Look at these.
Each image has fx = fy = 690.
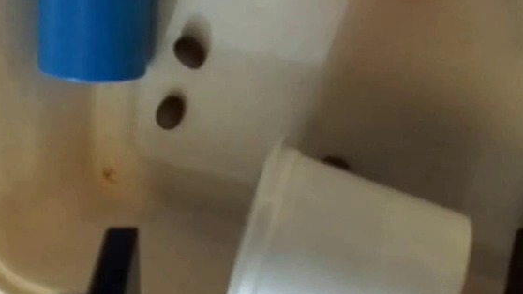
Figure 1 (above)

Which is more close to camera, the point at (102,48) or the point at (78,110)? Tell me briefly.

The point at (102,48).

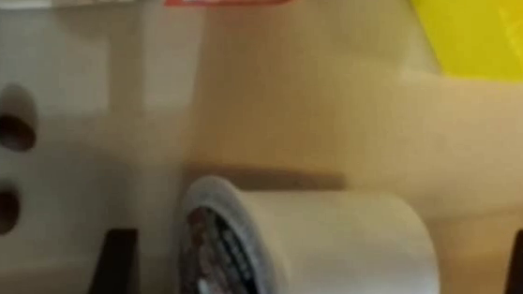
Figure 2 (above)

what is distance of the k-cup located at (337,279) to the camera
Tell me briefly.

13.1 cm.

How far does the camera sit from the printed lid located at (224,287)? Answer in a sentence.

Its depth is about 13.3 cm.

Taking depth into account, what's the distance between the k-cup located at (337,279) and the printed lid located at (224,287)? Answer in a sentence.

I'd say 2.2 cm.

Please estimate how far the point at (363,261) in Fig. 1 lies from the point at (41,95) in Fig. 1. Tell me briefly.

Just about 10.8 cm.

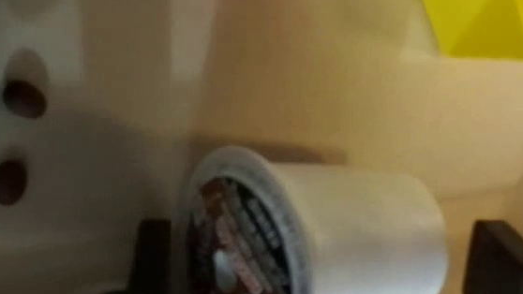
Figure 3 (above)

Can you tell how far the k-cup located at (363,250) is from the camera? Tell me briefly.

Somewhere near 13.2 cm.

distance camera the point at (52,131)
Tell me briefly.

14.9 cm.

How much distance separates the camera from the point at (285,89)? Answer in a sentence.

The camera is 17.1 cm from the point at (285,89).

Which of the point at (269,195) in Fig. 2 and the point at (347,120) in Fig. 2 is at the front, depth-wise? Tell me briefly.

Closer: the point at (269,195) in Fig. 2

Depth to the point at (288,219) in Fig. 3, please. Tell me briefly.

12.5 cm.

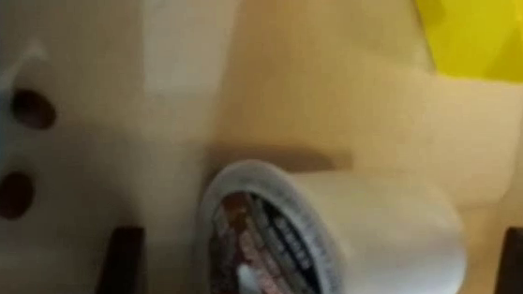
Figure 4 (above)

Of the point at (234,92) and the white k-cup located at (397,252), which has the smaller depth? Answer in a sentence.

The white k-cup located at (397,252) is nearer.

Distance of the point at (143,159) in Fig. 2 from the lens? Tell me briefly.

Close to 16.1 cm.

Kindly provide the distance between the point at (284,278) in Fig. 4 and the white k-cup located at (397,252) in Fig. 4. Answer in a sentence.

It comes to 2.4 cm.

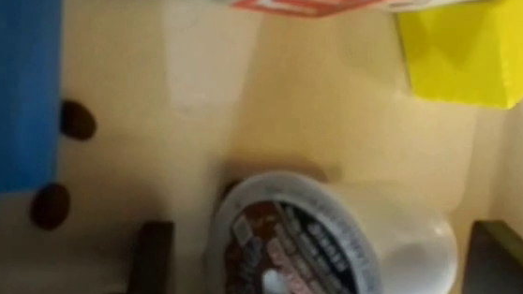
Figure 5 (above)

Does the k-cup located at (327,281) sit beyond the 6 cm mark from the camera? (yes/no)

yes

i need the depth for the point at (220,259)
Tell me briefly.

16.0 cm.

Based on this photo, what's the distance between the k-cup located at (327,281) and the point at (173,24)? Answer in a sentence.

It comes to 6.5 cm.

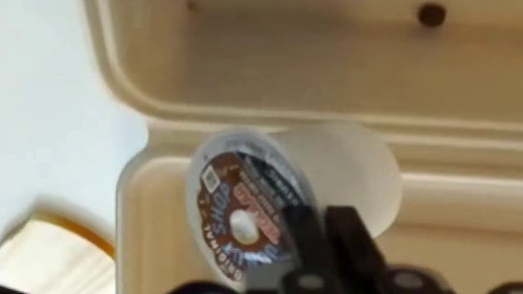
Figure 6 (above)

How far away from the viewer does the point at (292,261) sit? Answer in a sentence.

It's roughly 14.8 cm from the lens.

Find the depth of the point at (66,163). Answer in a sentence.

I'd say 33.4 cm.

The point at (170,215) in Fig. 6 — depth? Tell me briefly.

About 27.9 cm from the camera.

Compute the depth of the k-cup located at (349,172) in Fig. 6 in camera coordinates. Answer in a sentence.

Its depth is about 17.0 cm.

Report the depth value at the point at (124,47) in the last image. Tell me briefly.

About 24.6 cm.

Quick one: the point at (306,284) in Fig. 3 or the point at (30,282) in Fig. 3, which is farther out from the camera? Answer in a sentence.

It's the point at (30,282) in Fig. 3.

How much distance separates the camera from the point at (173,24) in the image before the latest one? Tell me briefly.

15.3 cm or so.

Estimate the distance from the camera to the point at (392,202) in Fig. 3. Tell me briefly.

About 14.3 cm.

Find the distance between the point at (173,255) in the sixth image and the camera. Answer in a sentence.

It's about 28.5 cm away.

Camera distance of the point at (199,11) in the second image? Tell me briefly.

15.9 cm, roughly.

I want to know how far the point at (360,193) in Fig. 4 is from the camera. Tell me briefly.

Roughly 14.1 cm.

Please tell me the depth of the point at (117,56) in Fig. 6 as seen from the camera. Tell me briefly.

24.5 cm, roughly.

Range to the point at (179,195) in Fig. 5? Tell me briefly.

About 16.3 cm from the camera.

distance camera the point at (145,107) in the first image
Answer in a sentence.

The point at (145,107) in the first image sits about 20.0 cm away.

